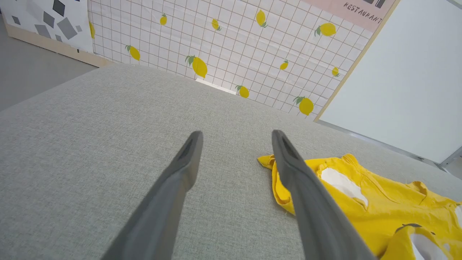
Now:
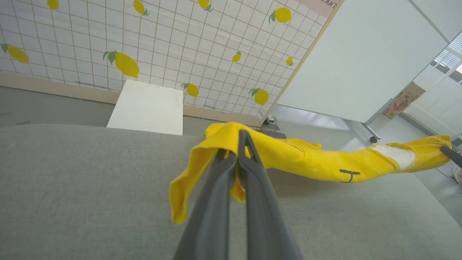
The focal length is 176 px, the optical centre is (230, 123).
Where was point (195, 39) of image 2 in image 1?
[251, 48]
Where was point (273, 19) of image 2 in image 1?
[319, 33]
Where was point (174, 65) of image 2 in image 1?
[233, 69]
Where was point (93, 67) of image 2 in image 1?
[177, 67]
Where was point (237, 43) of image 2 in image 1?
[285, 53]
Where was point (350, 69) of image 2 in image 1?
[412, 93]
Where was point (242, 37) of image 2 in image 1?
[290, 48]
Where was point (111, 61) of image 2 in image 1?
[189, 63]
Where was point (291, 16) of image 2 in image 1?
[336, 30]
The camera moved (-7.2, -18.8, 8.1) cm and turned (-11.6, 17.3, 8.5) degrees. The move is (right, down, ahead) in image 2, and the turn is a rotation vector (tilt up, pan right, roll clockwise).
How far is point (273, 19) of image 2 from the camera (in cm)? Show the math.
In image 1: (319, 33)
Lens distortion: small
Without the rotation = (319, 33) rotated by (11.6, -17.3, -8.5) degrees = (250, -16)
Disparity in y = -16 - 19 = -35 px
Pixels from centre = -16 - 123 = -139 px
Depth = (focal length * move down - pixels from centre * move ahead) / disparity = (176 * (-18.8) - (-139) * 8.1) / (-35) = (-3308.8 - (-1125.9)) / (-35) = -2182.9 / (-35) = 62.4 cm
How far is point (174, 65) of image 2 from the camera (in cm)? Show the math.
In image 1: (233, 69)
Lens distortion: small
Without the rotation = (233, 69) rotated by (11.6, -17.3, -8.5) degrees = (164, 27)
Disparity in y = 27 - 65 = -38 px
Pixels from centre = 27 - 123 = -96 px
Depth = (focal length * move down - pixels from centre * move ahead) / disparity = (176 * (-18.8) - (-96) * 8.1) / (-38) = (-3308.8 - (-777.6)) / (-38) = -2531.2 / (-38) = 66.6 cm
